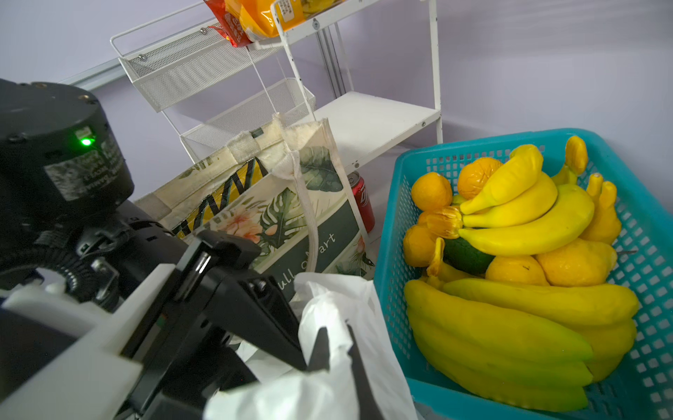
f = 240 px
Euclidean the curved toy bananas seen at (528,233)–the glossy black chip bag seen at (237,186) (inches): 14
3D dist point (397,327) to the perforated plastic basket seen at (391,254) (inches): 3
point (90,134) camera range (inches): 5
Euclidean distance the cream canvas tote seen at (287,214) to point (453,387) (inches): 10
